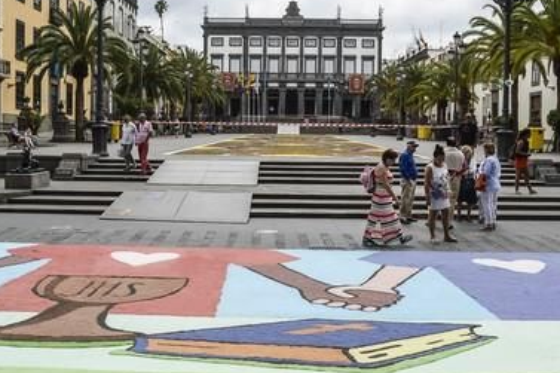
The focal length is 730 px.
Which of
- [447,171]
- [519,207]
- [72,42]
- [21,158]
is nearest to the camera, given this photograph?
[447,171]

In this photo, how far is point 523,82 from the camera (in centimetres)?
4961

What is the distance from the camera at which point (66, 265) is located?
995 cm

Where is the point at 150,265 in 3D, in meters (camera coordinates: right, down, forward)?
(-1.78, 1.08, 10.10)

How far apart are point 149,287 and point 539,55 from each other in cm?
2827

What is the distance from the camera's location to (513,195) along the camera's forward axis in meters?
17.9

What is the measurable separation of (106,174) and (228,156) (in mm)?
5504

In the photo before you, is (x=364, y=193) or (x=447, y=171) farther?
(x=364, y=193)

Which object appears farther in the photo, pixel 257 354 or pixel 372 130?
pixel 372 130

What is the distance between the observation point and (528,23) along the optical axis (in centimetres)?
3187

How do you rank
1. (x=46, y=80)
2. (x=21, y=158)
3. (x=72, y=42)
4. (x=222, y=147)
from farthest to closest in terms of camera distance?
(x=46, y=80) > (x=72, y=42) > (x=222, y=147) > (x=21, y=158)

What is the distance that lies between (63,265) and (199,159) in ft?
44.2

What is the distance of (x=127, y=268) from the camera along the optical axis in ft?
32.3

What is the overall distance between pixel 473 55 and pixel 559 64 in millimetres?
9897

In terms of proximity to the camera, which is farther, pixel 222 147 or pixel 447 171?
pixel 222 147

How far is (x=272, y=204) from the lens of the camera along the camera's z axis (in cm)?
1643

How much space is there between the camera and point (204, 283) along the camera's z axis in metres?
9.04

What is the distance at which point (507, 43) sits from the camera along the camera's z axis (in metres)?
22.8

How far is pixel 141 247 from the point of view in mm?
11603

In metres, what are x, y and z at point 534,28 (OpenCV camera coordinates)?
(11.14, -6.91, 32.15)

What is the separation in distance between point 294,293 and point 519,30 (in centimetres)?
2866

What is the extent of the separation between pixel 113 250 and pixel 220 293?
329 centimetres

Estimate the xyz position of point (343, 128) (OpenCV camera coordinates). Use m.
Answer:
(5.81, -5.28, 66.76)
